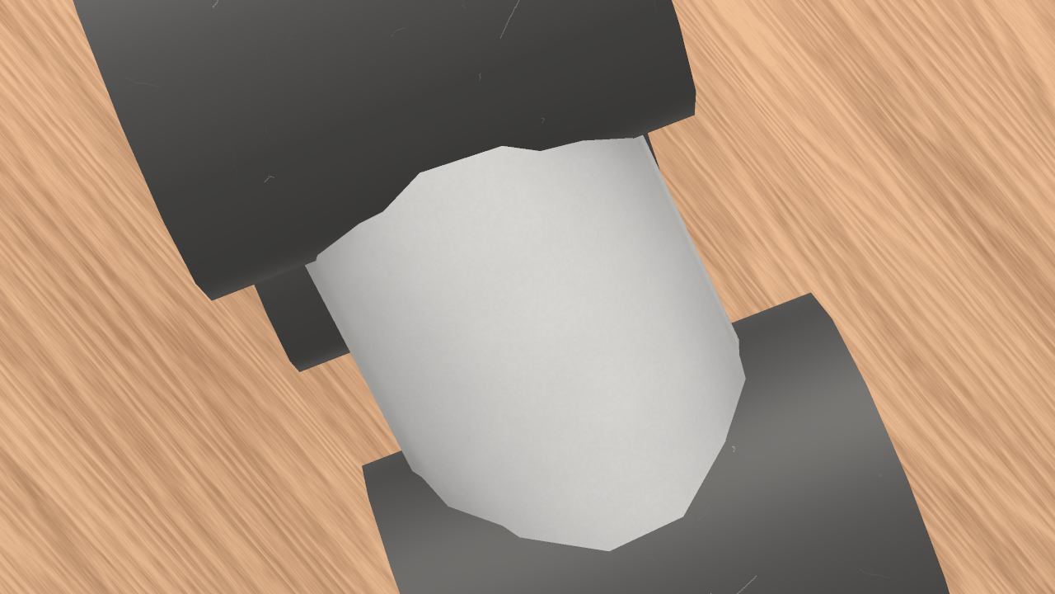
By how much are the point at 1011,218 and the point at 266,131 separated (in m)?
0.424

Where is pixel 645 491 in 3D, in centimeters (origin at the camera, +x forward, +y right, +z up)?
(58.1, 2.3, -3.7)

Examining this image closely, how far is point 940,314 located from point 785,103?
0.261 feet

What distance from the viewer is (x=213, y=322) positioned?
2.974 feet

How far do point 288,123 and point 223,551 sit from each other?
39.1 centimetres

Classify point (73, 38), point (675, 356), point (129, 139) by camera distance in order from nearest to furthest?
point (129, 139) < point (675, 356) < point (73, 38)

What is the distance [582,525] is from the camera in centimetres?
58.1

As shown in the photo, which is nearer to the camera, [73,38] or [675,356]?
[675,356]

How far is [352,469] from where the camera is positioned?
35.86 inches

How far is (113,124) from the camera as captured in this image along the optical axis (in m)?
0.901

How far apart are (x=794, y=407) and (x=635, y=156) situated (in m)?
0.059

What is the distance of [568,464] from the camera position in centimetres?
57.6

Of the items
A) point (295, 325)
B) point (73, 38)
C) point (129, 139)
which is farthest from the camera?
point (73, 38)

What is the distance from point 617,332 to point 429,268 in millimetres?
39

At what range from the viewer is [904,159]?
91.2 centimetres

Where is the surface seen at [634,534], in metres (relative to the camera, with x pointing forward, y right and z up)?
(0.583, 0.021, -0.046)

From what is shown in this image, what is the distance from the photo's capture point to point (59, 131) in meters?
0.901

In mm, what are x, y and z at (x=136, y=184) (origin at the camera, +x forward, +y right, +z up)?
(903, -117, 34)

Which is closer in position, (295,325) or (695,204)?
(295,325)

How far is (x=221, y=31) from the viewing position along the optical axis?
0.531 meters

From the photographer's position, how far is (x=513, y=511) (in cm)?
58.4

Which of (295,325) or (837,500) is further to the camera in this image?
(295,325)

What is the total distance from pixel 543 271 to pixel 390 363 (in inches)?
1.49
